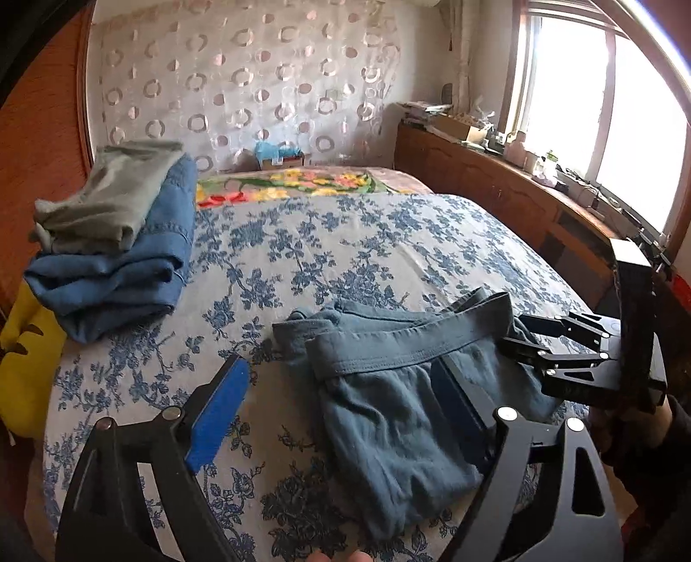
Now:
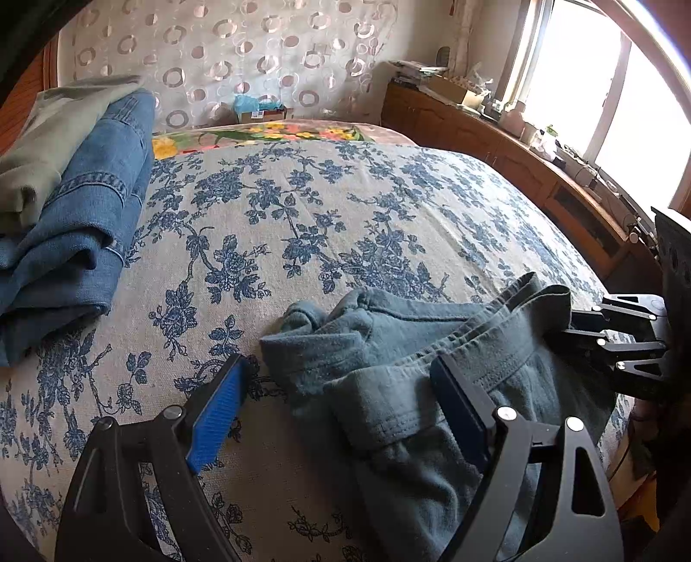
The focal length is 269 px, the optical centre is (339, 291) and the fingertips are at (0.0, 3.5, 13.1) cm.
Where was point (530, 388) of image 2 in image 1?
[460, 365]
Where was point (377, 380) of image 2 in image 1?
[331, 339]
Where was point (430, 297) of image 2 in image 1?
[391, 308]
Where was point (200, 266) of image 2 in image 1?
[236, 287]
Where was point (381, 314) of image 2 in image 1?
[350, 314]
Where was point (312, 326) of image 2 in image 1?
[304, 321]
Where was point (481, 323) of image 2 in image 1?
[423, 321]
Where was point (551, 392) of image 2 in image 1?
[487, 373]
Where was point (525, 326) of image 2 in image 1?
[465, 325]
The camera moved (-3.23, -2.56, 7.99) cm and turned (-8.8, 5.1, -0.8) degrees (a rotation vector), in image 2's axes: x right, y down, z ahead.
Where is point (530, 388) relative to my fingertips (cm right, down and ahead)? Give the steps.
In image 1: (460, 365)
Lens distortion: too large to triangulate
Depth ≈ 11.2 cm
Right of the camera ≈ 10.5 cm
Down from the camera ≈ 5.3 cm
Offset = (right, down, depth) - fingertips = (10.5, 5.3, 11.2) - (0.0, 3.5, 13.1) = (10.5, 1.8, -1.9) cm
If I closed now, would that point be between the fingertips? no
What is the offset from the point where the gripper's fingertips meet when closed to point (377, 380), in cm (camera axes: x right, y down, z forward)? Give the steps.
In image 1: (331, 339)
Lens distortion: small
Corrected for the turn = (331, 339) rotated by (8.8, -5.1, 0.8) degrees = (307, 297)
Parallax in y = 297 - 380 = -83 px
Pixels from centre = 297 - 291 = 6 px
Depth = (focal length · move down - pixels from centre · move ahead) / parallax = (269 · (-2.56) - 6 · 7.99) / (-83) = (-688.64 - 47.94) / (-83) = -736.58 / (-83) = 8.9 cm
Right of the camera ≈ 1.3 cm
Down from the camera ≈ 3.1 cm
Offset = (right, down, depth) - fingertips = (1.3, 3.1, 8.9) - (0.0, 3.5, 13.1) = (1.3, -0.4, -4.2) cm
If I closed now, would that point be between the fingertips? maybe
